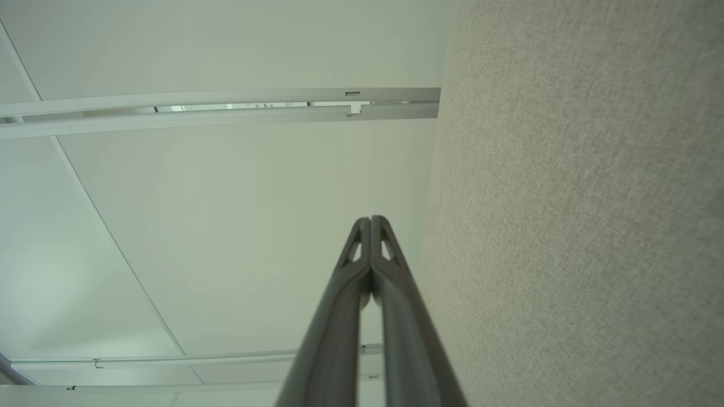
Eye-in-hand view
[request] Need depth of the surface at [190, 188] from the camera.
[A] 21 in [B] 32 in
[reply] [A] 21 in
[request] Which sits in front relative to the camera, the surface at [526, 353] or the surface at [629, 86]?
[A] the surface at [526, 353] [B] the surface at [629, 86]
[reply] [B] the surface at [629, 86]
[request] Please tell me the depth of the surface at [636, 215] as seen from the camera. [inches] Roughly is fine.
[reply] 5 in
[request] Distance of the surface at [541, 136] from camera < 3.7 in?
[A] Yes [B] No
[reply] [B] No
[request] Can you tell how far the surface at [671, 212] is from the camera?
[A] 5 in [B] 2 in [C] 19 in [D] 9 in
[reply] [A] 5 in
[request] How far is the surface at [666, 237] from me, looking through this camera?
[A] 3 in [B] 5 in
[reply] [B] 5 in
